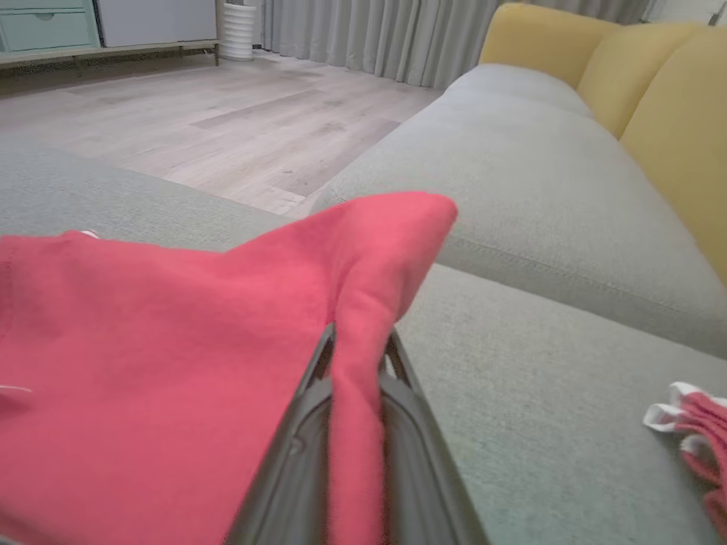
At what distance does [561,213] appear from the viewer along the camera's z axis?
0.488m

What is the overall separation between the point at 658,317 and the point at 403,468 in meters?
0.473

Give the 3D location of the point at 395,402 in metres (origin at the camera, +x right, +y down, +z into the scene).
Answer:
(0.006, 0.026, 0.073)

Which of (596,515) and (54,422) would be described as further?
(596,515)

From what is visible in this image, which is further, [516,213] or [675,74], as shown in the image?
[675,74]

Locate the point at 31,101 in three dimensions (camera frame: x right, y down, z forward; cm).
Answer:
(-142.4, -73.6, 156.4)

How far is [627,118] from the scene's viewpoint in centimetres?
124.4

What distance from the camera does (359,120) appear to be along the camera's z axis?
2.083m

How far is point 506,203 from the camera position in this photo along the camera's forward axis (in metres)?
0.489

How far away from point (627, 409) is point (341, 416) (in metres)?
0.215

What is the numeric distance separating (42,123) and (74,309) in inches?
69.13

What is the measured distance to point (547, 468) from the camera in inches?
6.46

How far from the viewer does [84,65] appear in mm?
2147

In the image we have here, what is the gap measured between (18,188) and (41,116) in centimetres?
159.7

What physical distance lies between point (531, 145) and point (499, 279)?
1.246 feet

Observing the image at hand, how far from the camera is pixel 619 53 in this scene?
1564 mm

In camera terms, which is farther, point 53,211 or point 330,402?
point 53,211

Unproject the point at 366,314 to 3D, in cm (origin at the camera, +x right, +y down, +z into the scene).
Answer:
(0.1, 1.0, 8.7)

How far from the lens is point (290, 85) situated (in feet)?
8.217

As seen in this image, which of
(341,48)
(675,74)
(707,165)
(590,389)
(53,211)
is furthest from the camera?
(341,48)

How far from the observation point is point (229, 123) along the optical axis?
1.695 m

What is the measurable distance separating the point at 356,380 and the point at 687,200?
0.869m

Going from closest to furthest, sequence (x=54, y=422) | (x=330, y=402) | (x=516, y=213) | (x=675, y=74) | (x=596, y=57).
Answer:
(x=330, y=402)
(x=54, y=422)
(x=516, y=213)
(x=675, y=74)
(x=596, y=57)
